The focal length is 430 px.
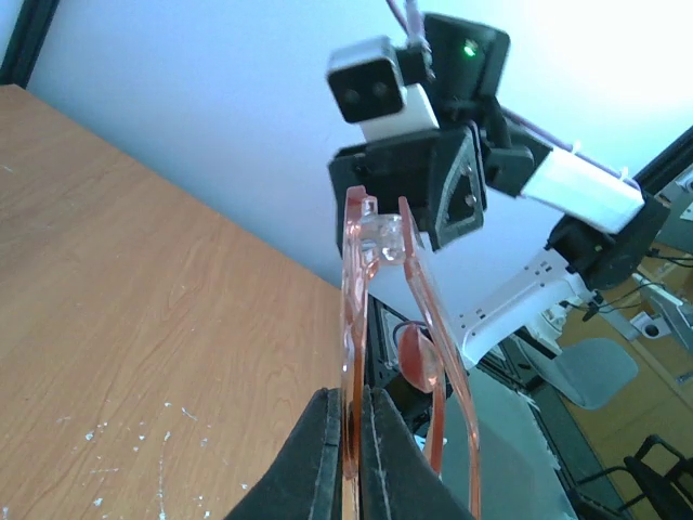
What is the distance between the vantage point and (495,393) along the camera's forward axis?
97.7cm

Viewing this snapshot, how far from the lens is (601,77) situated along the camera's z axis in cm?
71.6

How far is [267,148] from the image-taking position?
781 millimetres

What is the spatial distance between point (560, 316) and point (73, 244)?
1.471 m

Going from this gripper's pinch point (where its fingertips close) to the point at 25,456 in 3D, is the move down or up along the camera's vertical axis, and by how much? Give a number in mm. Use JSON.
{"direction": "down", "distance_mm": 114}

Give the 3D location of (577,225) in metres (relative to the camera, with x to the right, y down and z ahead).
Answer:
(0.284, -0.043, 0.510)

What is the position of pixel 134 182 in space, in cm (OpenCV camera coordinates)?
(-33.2, -12.6, 67.3)

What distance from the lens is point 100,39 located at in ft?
2.272

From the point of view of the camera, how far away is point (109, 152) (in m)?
0.692

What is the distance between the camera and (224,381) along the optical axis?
0.498 metres

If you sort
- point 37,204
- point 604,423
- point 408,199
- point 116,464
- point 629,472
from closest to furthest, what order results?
point 408,199 < point 116,464 < point 37,204 < point 629,472 < point 604,423

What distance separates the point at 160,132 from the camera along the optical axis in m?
0.763

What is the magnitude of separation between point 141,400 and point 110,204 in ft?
1.030

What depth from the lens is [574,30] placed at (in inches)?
26.86

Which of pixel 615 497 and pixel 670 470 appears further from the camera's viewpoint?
pixel 615 497

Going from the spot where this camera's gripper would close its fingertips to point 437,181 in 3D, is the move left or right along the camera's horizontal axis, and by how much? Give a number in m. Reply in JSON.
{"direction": "right", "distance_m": 0.052}

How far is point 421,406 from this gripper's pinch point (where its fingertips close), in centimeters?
56.5

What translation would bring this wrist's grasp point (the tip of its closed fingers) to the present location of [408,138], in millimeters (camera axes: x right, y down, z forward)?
(41, -114, 178)

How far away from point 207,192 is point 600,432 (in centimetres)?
343.5

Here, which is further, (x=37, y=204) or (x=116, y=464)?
(x=37, y=204)

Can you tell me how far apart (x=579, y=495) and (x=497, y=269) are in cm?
46.5

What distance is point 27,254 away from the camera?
0.450 metres

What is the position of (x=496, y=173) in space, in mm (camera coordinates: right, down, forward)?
(130, -74, 357)

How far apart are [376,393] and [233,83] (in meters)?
0.747

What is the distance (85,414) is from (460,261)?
710 mm

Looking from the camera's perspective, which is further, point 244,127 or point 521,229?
point 521,229

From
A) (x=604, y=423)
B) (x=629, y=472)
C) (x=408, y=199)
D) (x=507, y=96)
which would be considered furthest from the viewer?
(x=604, y=423)
